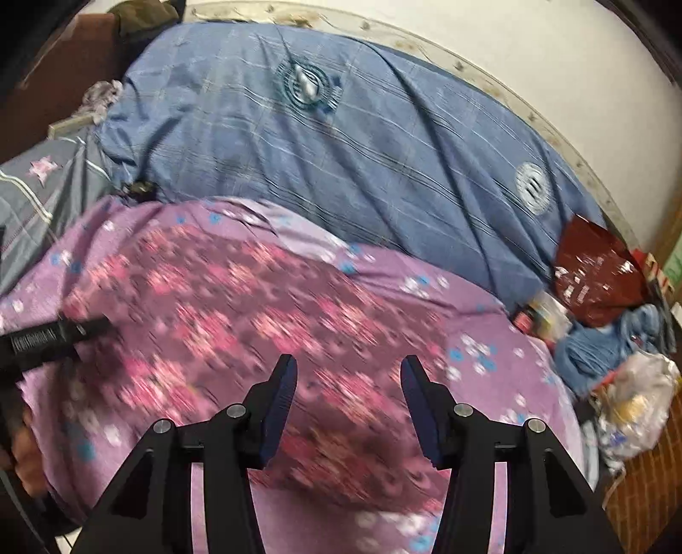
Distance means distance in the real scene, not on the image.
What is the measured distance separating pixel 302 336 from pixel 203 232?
24.5 cm

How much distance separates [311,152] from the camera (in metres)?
0.429

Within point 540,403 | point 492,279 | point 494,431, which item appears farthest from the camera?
point 492,279

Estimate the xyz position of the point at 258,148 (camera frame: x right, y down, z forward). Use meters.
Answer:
(-0.159, -0.262, 0.411)

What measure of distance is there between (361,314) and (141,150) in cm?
55.2

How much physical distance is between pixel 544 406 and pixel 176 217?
2.413 ft

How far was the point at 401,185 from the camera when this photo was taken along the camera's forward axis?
1.511 feet

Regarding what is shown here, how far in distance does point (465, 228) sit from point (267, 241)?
38.5 cm

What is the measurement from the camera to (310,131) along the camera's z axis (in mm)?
414

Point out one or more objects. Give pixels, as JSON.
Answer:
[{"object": "red foil bag", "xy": [597, 273]}, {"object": "white wall", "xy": [512, 64]}]

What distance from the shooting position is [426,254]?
506mm

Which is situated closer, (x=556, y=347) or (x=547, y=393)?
(x=547, y=393)

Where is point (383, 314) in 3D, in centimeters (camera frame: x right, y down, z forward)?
(5.3, 3.2, 36.2)

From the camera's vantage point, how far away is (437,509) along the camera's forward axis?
182mm

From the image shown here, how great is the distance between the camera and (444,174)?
17.99 inches

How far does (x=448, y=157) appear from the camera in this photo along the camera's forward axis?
438 millimetres

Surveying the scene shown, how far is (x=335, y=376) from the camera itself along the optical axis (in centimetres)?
25.7

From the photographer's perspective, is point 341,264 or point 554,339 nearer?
point 341,264
